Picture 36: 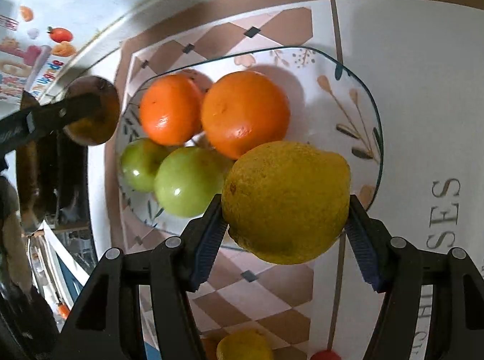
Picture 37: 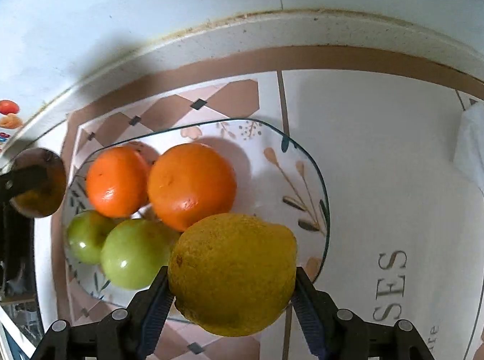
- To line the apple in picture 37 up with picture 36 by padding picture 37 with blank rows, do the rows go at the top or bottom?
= bottom
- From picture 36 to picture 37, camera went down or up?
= up
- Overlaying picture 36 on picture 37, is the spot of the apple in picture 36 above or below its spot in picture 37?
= above
